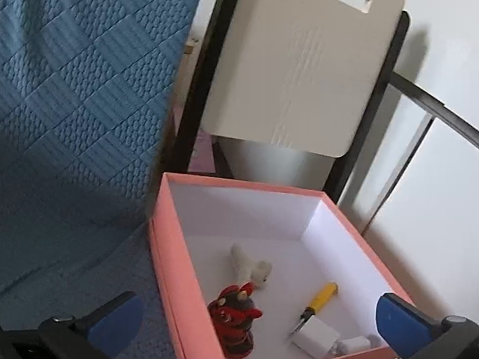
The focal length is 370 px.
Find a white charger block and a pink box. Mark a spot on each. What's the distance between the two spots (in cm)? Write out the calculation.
White charger block: pixel (316, 336), depth ≈ 48.0 cm
Pink box: pixel (289, 227), depth ≈ 67.9 cm
Offset in the image plane ≈ 14.3 cm
Depth offset = 67.9 - 48.0 = 19.9 cm
Straight-line distance = √(offset in the image plane² + depth offset²) = √(14.3² + 19.9²) = 24.5 cm
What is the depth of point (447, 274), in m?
0.586
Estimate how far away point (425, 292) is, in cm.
62.4
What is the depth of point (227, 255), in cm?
58.3
